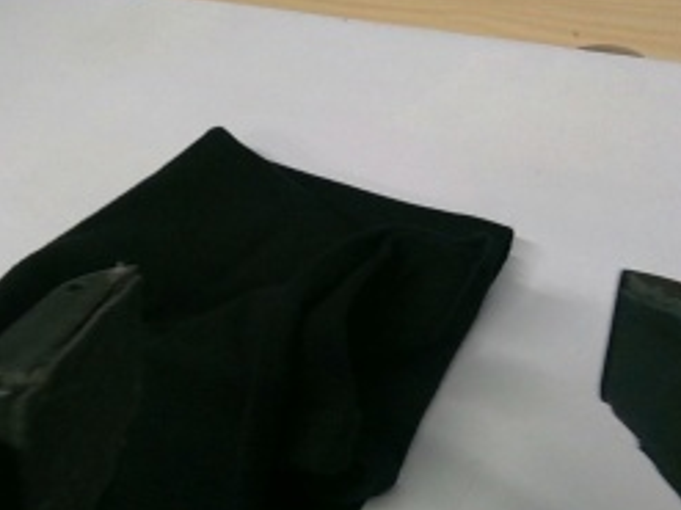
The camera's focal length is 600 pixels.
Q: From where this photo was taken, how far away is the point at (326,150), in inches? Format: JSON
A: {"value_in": 11.6}
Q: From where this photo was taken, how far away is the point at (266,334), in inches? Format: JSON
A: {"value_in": 6.7}
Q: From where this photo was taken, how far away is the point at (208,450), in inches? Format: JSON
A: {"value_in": 6.8}
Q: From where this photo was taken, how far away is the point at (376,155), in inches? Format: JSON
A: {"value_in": 11.1}
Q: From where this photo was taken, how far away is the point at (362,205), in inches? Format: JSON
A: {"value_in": 10.0}
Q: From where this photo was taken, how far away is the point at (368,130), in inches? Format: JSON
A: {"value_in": 11.7}
